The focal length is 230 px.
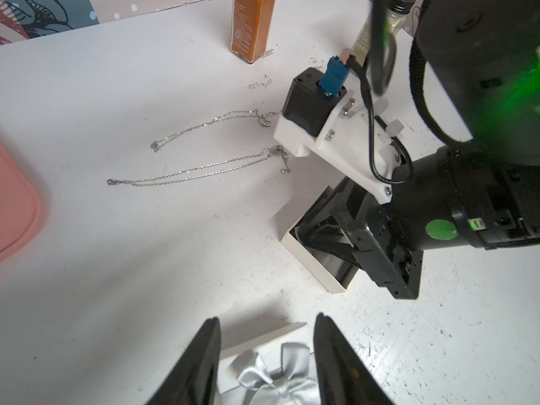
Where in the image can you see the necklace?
(190, 172)

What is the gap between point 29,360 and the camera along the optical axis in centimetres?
16.4

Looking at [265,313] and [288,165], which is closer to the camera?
[265,313]

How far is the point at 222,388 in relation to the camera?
153 millimetres

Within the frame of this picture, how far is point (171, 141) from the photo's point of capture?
0.258 meters

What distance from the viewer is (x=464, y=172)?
12.2cm

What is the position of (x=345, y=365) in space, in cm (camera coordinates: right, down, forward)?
(2.3, 4.6, 6.9)

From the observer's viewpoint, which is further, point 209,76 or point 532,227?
point 209,76

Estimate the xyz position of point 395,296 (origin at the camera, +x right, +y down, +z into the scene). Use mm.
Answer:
(82, 57, 152)

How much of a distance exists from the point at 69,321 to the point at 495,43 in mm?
280

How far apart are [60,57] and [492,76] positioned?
0.402m

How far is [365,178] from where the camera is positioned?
14.4 cm

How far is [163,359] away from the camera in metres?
0.181

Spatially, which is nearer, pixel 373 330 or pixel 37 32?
pixel 373 330

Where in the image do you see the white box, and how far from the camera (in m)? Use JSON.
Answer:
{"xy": [312, 266], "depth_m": 0.228}

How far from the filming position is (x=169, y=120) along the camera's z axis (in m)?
0.269

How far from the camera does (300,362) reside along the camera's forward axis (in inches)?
6.50

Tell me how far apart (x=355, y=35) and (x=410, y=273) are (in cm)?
45.1

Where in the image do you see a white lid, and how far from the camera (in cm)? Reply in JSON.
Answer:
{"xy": [274, 382], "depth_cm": 15.5}

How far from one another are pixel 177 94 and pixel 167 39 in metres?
0.101
